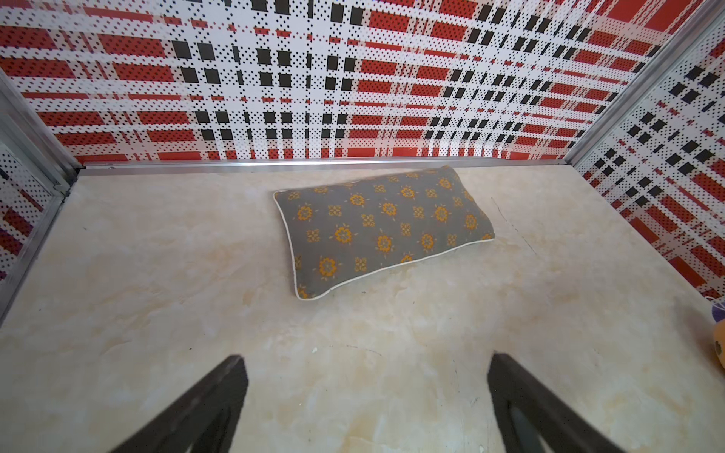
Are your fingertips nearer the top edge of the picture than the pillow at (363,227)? no
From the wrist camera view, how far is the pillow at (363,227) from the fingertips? 28 cm
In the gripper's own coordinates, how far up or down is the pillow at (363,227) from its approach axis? down: 9 cm
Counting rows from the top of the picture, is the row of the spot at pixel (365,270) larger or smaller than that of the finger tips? smaller
